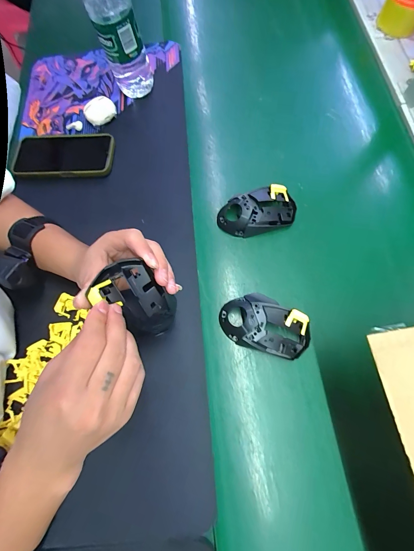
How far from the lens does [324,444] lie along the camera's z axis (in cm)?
32.1

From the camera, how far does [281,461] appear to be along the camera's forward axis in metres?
0.317

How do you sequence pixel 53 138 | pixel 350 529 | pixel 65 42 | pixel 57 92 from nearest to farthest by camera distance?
1. pixel 350 529
2. pixel 53 138
3. pixel 57 92
4. pixel 65 42

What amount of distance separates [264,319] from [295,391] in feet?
0.326

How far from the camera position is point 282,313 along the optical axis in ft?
1.130

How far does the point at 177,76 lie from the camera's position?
0.498m

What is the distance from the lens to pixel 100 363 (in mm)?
202

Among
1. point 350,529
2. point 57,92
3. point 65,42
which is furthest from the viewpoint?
point 65,42

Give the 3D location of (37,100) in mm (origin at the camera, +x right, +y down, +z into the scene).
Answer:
(-313, -325, 499)

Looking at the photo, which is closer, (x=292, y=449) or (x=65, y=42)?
(x=292, y=449)

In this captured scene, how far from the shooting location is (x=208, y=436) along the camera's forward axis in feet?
1.069

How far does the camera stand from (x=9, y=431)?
31.9 cm

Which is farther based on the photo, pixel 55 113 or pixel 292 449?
pixel 55 113

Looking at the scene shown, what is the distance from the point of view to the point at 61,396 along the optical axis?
0.608ft

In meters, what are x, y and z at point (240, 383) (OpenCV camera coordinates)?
(0.043, 0.138, 0.345)

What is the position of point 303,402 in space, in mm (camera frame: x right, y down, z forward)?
(121, 159, 338)

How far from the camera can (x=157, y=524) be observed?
302 mm

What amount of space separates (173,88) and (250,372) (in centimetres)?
49.8

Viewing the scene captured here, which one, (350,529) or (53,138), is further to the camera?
(53,138)

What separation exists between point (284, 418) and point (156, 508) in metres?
0.179

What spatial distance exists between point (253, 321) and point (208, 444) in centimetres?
15.7

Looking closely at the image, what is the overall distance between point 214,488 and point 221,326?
0.604ft

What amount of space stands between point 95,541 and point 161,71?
2.333 ft
